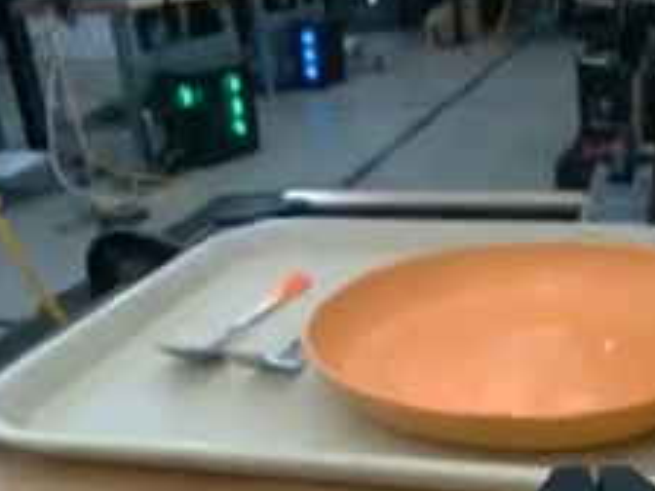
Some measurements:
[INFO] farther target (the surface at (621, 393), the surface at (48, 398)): the surface at (48, 398)
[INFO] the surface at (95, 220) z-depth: 428.0 cm
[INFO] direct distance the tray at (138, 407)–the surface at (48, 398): 5.5 cm
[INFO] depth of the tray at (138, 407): 53.4 cm
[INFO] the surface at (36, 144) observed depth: 506.4 cm
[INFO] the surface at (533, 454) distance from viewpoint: 42.6 cm
